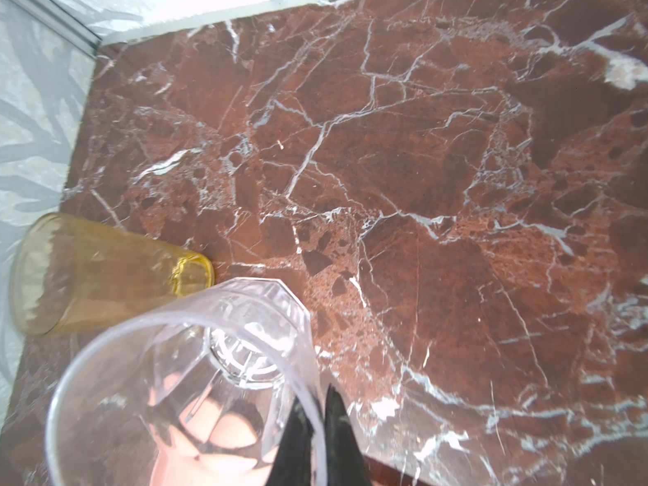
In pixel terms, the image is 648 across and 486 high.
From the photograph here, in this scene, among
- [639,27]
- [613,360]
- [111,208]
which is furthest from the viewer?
[111,208]

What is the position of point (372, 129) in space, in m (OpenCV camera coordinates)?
(0.046, -0.101, 0.270)

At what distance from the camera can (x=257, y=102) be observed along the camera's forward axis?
32.3 cm

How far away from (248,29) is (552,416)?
18.20 inches

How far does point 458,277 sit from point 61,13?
696 millimetres

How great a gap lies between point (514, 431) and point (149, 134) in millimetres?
498

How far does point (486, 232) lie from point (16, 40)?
0.71 m

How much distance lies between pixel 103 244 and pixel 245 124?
194 millimetres

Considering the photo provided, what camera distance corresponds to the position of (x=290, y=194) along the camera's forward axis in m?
0.29

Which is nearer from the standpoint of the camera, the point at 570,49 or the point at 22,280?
the point at 22,280

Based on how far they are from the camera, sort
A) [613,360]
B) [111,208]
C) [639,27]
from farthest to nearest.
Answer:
1. [111,208]
2. [639,27]
3. [613,360]

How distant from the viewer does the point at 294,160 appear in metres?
0.29

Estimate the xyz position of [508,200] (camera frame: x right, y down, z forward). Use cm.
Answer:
(14.3, -3.1, 22.3)

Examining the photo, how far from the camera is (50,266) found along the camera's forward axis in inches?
7.84

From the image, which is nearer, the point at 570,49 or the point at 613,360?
the point at 613,360

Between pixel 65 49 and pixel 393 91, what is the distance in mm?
596

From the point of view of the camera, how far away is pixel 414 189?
24.8 centimetres

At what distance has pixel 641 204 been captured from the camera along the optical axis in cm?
19.6

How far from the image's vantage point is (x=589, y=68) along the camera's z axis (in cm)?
21.7

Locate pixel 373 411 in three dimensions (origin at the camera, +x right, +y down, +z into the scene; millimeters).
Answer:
(41, 132, 234)

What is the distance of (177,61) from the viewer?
15.13 inches

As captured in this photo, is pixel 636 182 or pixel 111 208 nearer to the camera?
pixel 636 182

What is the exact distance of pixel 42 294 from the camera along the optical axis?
0.20 m
